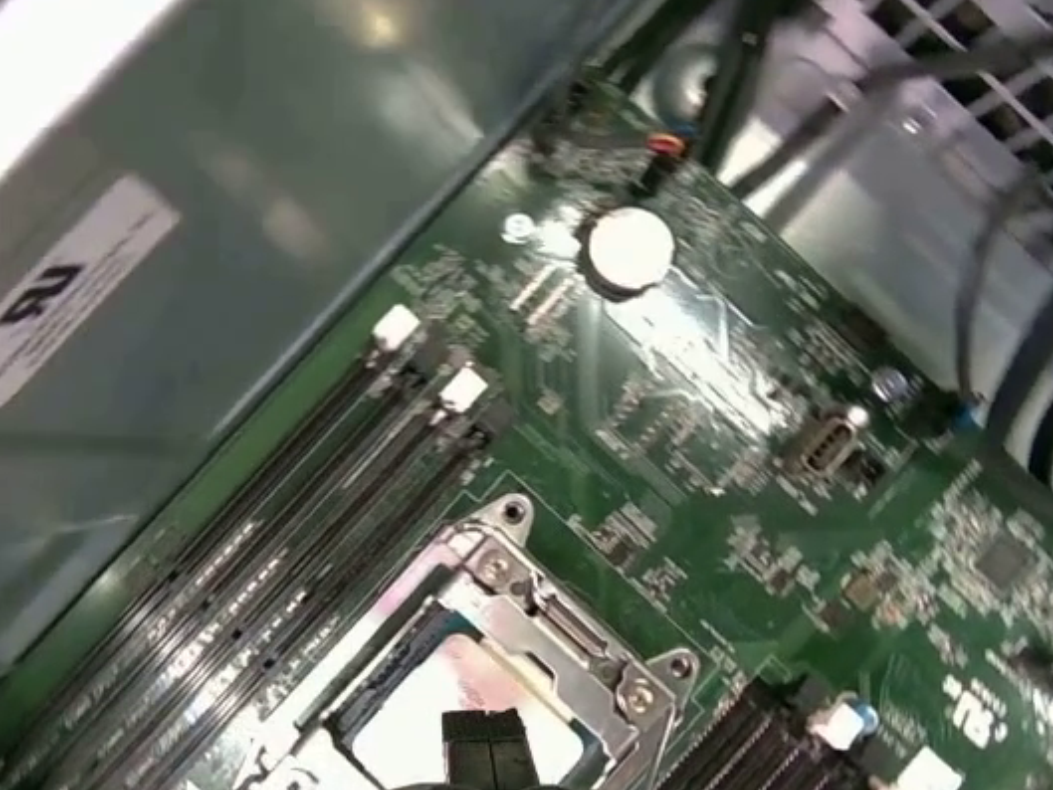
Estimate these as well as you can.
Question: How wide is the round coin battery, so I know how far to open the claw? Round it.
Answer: 0.02m

